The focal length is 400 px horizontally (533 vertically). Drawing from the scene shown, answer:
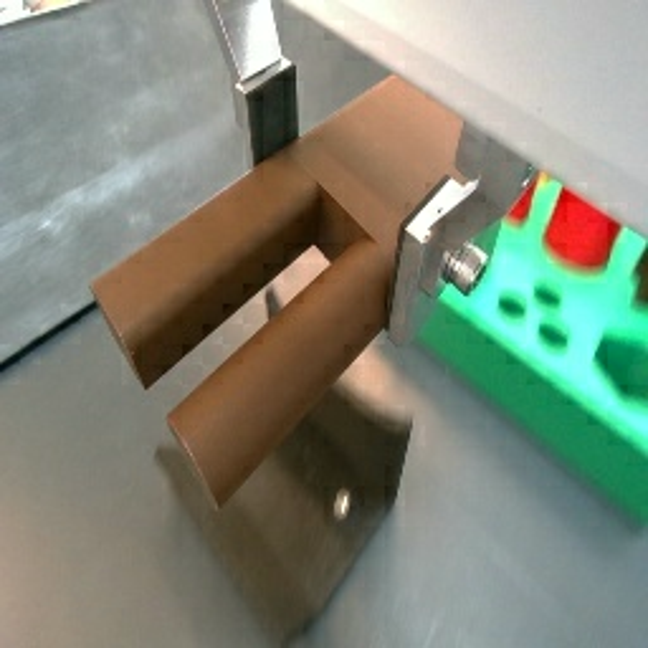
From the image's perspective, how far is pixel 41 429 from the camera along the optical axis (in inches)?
12.00

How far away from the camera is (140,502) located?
273 mm

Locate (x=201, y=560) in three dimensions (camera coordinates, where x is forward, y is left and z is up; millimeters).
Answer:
(252, 74, -114)

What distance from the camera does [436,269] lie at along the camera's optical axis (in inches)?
4.59

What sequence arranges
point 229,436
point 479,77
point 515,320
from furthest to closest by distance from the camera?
point 515,320 > point 229,436 > point 479,77

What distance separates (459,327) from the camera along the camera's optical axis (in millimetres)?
306

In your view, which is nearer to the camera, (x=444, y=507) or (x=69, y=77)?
(x=444, y=507)

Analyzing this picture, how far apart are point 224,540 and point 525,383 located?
219 mm

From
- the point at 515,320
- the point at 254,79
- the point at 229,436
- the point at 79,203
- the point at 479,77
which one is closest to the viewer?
the point at 479,77

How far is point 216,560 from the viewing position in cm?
25.3

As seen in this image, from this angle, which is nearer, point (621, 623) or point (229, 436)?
point (229, 436)

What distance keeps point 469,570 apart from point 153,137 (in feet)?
1.337

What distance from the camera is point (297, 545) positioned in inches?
9.85

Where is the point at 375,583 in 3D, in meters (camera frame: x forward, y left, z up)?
(0.244, -0.037, -0.121)

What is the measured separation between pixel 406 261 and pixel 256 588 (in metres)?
0.165

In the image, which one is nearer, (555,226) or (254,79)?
(254,79)

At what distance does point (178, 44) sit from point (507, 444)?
17.50 inches

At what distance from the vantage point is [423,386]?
32.3 centimetres

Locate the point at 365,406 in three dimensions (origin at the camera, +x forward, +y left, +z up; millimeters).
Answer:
(241, -30, -38)

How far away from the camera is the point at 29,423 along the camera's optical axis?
1.010 feet

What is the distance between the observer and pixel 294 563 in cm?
24.5

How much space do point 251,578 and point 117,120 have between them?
35.6 cm

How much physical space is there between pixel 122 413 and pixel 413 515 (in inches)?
8.99
